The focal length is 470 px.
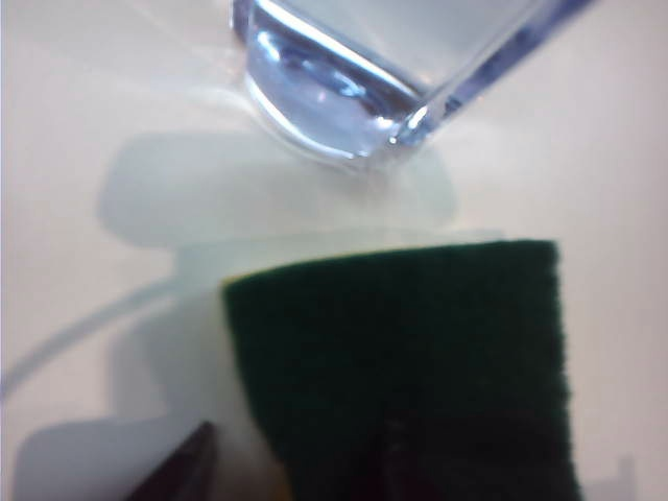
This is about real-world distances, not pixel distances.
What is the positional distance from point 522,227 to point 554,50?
0.055 meters

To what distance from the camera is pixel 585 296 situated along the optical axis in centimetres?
13.4

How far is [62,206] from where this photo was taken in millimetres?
103

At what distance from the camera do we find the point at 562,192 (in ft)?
0.445

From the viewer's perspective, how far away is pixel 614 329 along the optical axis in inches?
5.32

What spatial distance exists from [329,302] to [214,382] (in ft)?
0.103

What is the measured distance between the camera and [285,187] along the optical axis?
11.6 centimetres

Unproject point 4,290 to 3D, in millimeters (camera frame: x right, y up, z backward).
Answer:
(-71, -8, -99)

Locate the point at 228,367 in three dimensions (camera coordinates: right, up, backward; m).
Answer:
(-0.026, -0.027, -0.108)

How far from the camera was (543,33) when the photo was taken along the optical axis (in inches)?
5.48

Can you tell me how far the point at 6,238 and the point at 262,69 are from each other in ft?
0.218

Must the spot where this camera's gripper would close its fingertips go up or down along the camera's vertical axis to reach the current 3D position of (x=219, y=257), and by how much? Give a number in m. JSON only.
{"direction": "up", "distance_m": 0.037}

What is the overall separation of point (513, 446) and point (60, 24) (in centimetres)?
14.6

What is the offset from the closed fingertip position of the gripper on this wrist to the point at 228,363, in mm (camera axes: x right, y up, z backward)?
(-17, 12, -14)

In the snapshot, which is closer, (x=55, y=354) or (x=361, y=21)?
(x=55, y=354)

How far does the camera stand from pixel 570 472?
126 millimetres

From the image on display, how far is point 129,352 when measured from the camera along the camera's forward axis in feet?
0.341

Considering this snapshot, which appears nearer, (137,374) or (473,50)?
(137,374)

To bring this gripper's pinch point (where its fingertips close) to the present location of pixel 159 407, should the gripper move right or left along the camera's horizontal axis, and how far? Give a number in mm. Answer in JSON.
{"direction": "left", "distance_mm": 31}

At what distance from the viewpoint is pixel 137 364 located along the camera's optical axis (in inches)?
4.09

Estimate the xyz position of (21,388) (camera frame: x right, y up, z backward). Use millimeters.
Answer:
(-66, -28, -98)

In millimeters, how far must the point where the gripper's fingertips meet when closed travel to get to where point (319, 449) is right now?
16

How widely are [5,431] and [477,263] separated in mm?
110
